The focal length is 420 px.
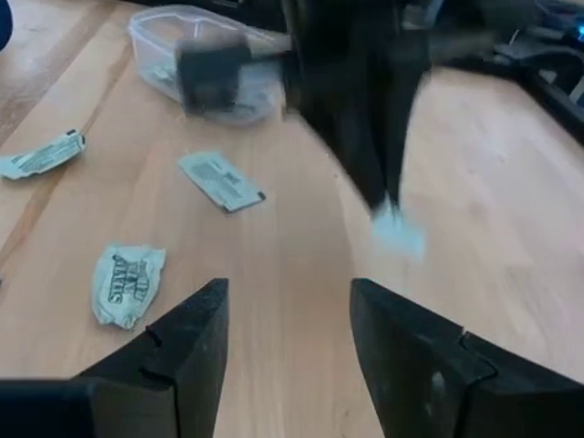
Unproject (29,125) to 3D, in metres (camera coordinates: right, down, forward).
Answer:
(-0.187, -0.066, 0.278)

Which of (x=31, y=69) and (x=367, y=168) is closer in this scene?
(x=367, y=168)

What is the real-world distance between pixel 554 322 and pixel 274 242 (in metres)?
0.178

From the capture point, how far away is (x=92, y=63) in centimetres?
36.6

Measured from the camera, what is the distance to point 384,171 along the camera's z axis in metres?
0.220

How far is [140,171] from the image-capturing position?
0.900ft

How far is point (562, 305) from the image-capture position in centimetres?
28.4

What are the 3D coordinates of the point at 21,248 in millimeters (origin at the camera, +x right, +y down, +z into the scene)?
(-142, 16, 205)

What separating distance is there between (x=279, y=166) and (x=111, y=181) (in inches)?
4.85

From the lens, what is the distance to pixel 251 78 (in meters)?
0.191

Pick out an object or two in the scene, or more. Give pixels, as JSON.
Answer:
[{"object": "tub", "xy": [171, 41]}]

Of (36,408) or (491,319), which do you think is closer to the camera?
(36,408)

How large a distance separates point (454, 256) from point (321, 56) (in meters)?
0.168

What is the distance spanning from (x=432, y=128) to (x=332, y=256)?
238mm

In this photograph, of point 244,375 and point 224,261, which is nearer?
point 244,375

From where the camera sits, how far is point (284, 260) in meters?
0.249

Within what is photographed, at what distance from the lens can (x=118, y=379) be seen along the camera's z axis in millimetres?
55

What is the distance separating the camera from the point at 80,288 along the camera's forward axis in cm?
19.8
